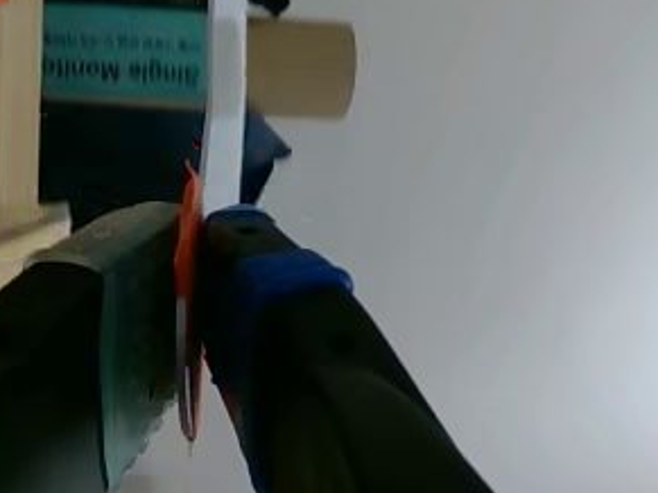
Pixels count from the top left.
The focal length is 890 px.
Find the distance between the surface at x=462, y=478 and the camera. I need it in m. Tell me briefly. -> Somewhere near 0.07 m.
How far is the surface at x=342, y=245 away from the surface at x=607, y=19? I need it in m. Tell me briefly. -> Around 0.58 m.
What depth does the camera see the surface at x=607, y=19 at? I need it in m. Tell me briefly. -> Close to 1.21 m.
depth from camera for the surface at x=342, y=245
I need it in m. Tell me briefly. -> Maybe 1.55 m.
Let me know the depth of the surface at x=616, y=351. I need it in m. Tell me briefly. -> Somewhere near 1.74 m.
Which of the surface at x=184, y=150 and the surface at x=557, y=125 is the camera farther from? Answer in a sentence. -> The surface at x=557, y=125 is deeper.
